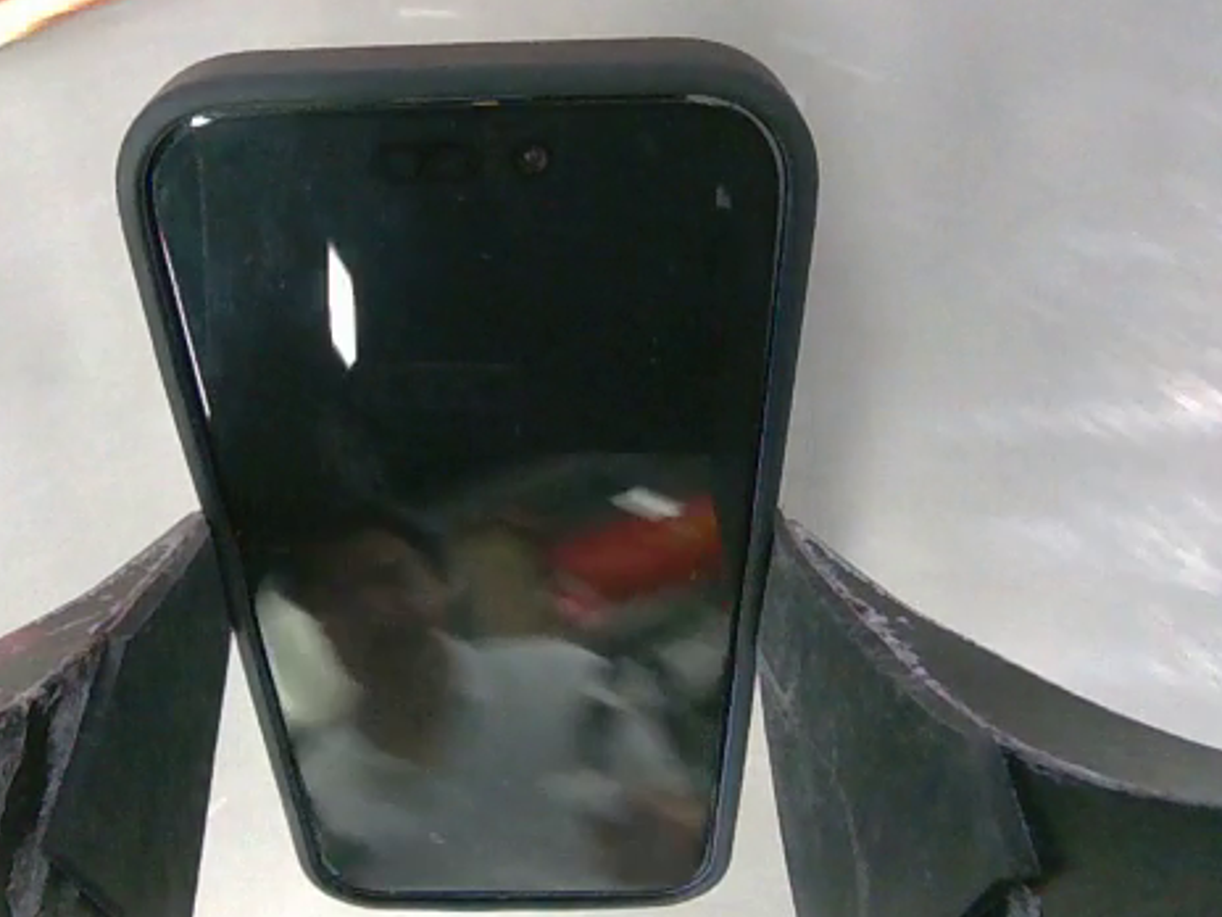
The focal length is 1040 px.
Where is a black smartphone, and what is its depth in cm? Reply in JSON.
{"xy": [470, 291], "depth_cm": 11.5}
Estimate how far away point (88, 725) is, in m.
0.09
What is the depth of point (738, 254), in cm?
11.2
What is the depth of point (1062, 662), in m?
0.22
